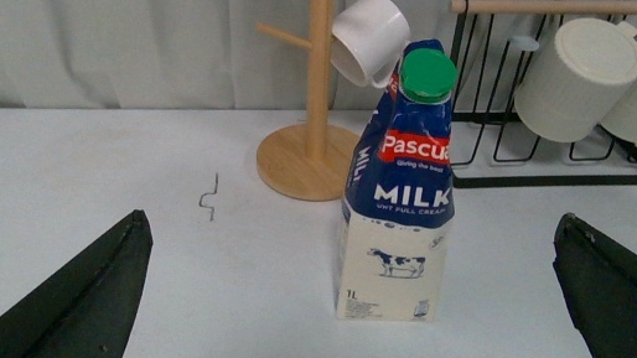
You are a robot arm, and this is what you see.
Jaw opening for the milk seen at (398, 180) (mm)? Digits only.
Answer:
69
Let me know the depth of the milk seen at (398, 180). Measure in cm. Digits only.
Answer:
29
